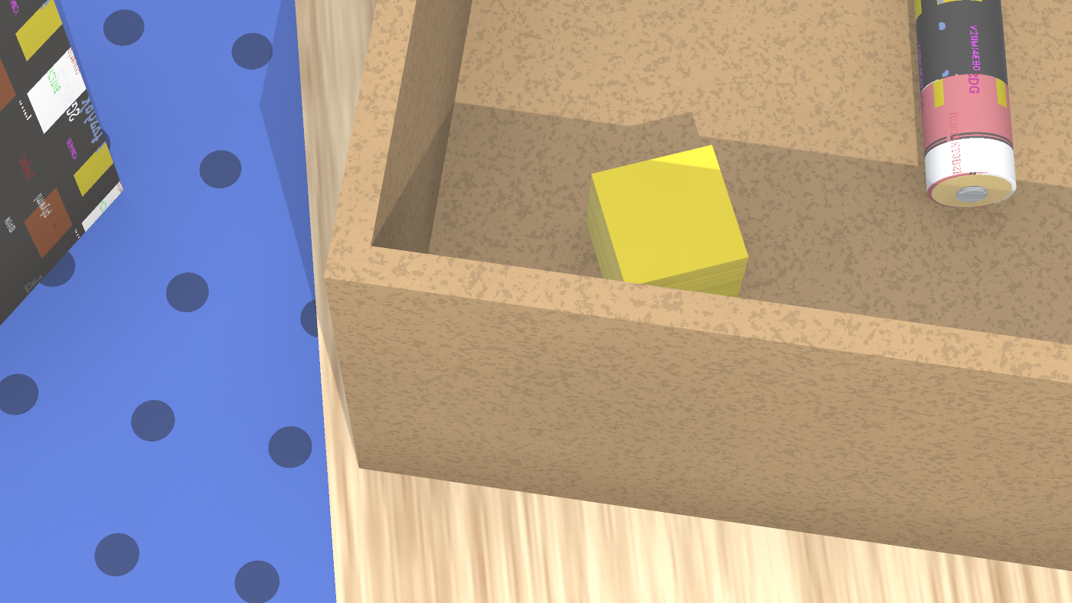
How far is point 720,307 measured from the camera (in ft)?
1.403

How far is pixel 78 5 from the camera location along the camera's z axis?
1.913ft

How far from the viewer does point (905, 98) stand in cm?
57.4

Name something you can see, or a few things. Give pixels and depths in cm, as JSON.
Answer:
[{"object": "cube", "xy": [668, 224], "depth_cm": 52.9}]

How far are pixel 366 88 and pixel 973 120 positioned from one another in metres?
0.172

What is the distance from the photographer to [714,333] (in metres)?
0.426

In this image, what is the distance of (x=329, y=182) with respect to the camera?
1.858 ft

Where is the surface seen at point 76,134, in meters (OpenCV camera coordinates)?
(-0.103, -0.038, 0.523)

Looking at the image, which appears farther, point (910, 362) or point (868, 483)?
point (868, 483)

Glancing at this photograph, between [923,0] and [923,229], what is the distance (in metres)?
0.056

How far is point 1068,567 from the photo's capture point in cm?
53.2

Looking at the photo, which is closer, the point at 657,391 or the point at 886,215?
the point at 657,391

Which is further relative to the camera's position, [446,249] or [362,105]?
[446,249]

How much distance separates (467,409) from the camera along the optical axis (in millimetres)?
488

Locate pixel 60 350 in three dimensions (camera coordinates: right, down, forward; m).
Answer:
(-0.112, 0.012, 0.550)

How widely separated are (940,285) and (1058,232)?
1.28 inches

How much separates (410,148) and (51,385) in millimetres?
123

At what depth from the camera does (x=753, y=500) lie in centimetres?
51.9
